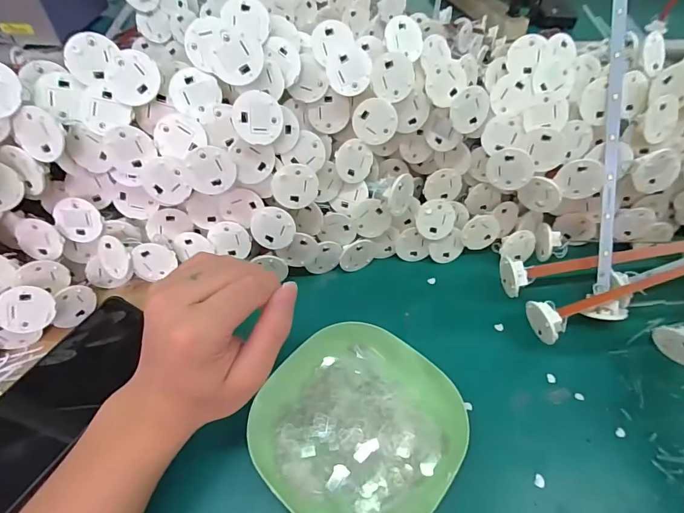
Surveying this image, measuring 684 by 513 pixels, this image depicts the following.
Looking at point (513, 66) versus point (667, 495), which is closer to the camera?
point (667, 495)

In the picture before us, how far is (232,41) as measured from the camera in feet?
0.957

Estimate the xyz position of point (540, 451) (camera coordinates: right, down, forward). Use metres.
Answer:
(0.152, 0.149, 0.310)

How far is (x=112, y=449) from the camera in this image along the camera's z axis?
0.756 feet

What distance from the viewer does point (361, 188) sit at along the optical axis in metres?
0.383

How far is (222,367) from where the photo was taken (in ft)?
0.740

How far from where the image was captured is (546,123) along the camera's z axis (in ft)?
1.154

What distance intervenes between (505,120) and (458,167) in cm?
5.9

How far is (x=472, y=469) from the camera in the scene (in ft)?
0.985

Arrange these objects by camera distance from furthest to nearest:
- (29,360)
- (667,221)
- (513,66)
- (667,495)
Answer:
(667,221) → (513,66) → (29,360) → (667,495)

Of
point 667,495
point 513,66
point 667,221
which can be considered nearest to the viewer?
point 667,495

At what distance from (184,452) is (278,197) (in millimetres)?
203

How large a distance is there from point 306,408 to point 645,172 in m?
0.346

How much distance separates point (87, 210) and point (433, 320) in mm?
319

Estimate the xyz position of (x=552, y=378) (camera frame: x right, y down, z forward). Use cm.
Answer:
(17.9, 10.4, 34.5)

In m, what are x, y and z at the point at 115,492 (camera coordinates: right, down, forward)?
(-0.127, 0.132, 0.227)

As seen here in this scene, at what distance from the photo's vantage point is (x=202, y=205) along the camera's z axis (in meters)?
0.351

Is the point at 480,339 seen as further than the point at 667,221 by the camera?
No

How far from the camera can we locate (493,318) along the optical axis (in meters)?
0.380

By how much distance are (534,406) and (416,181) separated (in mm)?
240

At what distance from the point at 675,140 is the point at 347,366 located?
37.0cm

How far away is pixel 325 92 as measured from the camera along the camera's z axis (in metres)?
0.363
